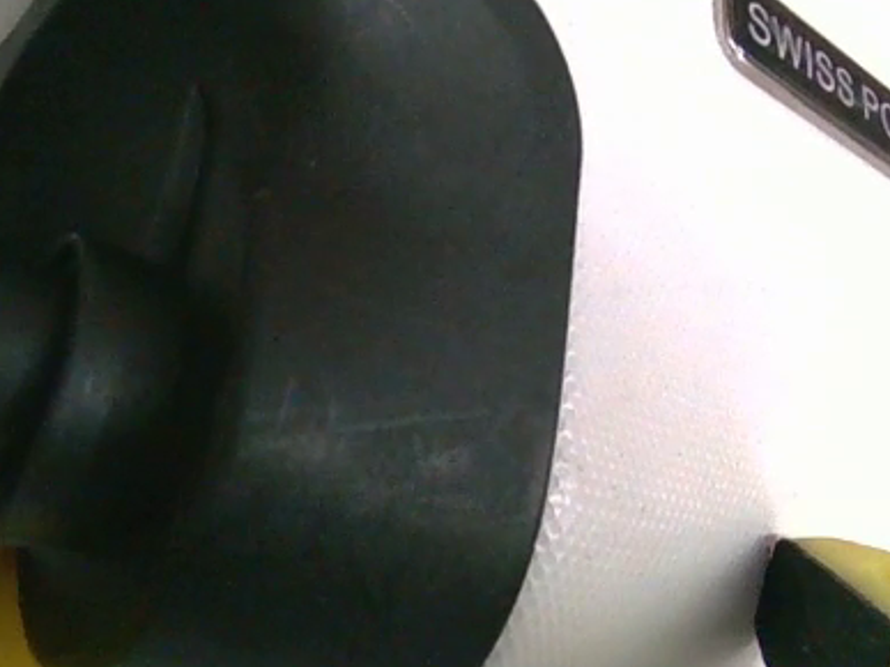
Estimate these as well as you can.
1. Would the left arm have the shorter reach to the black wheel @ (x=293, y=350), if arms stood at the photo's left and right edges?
Yes
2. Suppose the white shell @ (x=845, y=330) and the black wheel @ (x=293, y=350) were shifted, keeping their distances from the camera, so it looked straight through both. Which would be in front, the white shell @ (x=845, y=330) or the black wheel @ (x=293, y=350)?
The black wheel
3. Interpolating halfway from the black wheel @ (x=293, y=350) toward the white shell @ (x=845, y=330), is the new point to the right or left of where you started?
Right
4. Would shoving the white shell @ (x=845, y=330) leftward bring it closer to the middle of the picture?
Yes
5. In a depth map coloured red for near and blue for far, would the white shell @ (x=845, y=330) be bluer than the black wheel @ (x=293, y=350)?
Yes
